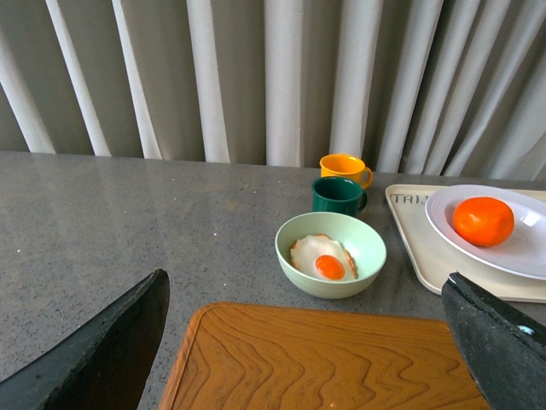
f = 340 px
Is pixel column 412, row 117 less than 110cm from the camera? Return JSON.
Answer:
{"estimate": true}
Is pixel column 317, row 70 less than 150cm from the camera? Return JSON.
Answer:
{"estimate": true}
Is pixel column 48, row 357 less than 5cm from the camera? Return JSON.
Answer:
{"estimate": false}
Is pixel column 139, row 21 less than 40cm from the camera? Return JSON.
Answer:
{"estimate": false}
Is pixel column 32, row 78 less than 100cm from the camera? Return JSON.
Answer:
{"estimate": true}
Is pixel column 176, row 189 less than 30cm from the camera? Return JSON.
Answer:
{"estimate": false}
